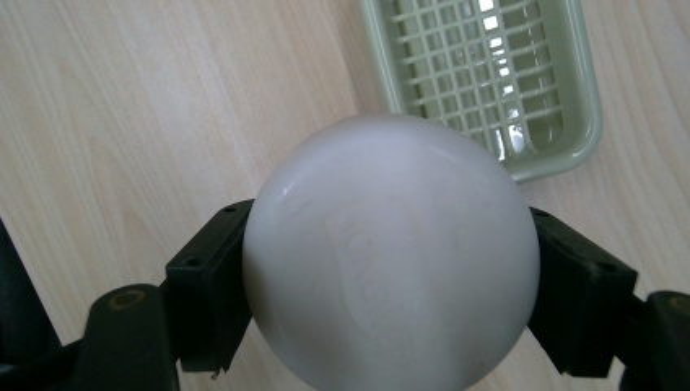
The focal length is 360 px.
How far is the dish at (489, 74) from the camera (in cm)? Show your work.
Real size ≈ 8.5 cm
Opposite edges: (386, 91), (596, 91)
Apparent size = 596 - 386 = 210 px
Distance = focal length * real size / apparent size = 360 * 8.5 / 210 = 14.6 cm
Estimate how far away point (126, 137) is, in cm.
19.0
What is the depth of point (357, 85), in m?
0.181
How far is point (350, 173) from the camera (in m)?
0.067
